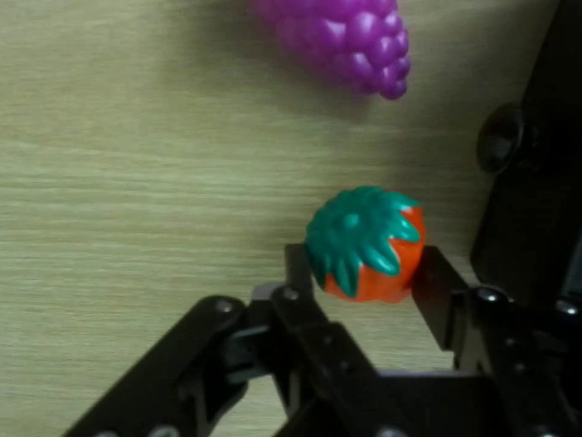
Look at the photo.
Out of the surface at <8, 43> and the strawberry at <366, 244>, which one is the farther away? surface at <8, 43>
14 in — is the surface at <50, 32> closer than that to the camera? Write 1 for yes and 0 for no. 1
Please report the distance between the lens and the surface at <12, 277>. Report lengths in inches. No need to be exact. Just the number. 9
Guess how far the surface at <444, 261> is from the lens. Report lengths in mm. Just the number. 151
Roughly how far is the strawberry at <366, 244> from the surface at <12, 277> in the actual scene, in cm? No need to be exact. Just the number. 20
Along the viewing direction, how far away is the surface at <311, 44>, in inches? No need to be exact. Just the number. 6
